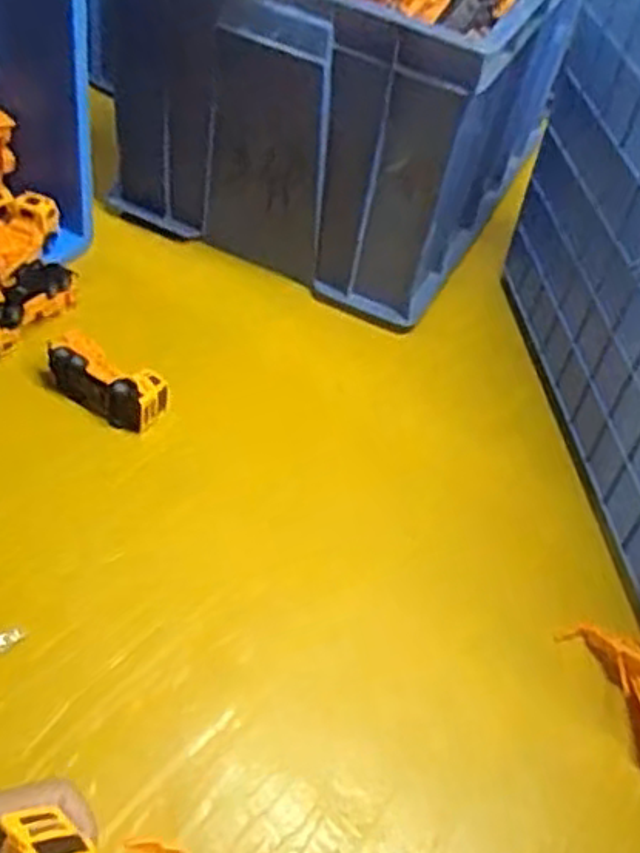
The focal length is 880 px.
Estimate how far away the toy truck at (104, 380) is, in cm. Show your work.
Opposite edges: (45, 355), (162, 415)
Real span ~ 10.7 cm
Apparent span = sqrt((162 - 45)**2 + (415 - 355)**2) = 131 px
Distance from the camera = focal length * real span / apparent span = 880 * 10.7 / 131 = 71.9 cm
